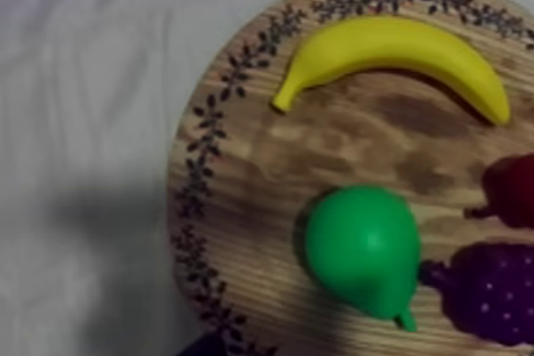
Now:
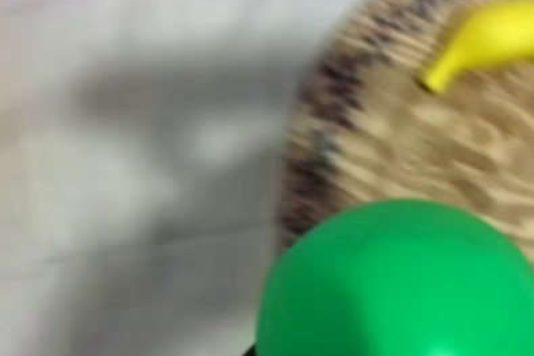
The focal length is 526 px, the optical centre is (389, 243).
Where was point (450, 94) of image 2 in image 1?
[300, 111]
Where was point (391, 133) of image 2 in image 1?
[254, 153]
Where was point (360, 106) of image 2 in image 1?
[224, 134]
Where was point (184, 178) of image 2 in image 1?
[94, 219]
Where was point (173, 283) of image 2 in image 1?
[95, 311]
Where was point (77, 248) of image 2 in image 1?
[15, 293]
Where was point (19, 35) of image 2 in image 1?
out of view
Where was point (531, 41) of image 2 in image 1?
[355, 50]
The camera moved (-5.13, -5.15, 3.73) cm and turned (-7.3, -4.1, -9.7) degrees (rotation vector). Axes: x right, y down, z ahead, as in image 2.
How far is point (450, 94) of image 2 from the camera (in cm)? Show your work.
In image 1: (300, 111)
Lens distortion: too large to triangulate
Estimated depth ~ 29.2 cm
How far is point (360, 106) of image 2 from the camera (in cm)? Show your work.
In image 1: (224, 134)
Lens distortion: too large to triangulate
Estimated depth ~ 28.3 cm
